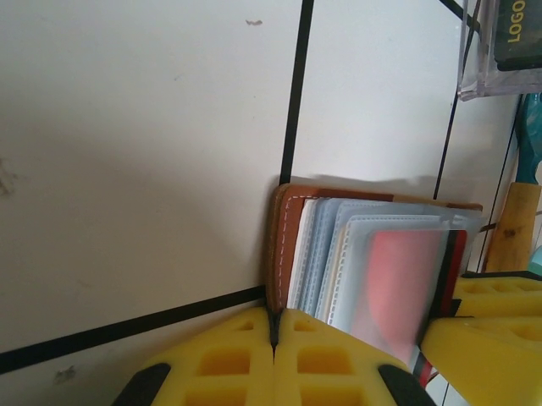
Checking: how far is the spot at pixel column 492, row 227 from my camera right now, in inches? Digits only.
9.2
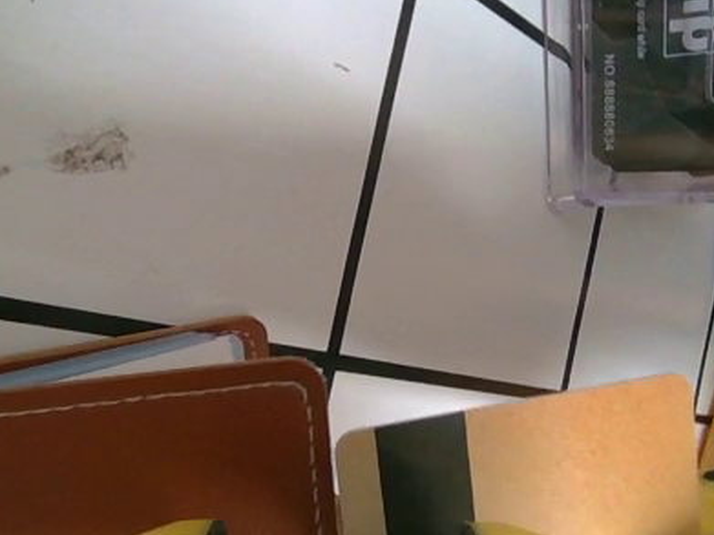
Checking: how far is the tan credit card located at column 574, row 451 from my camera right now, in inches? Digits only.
4.1
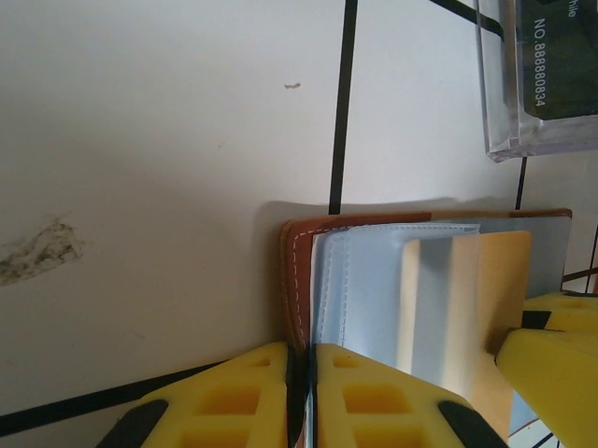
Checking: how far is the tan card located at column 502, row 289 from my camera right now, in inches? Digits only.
5.0
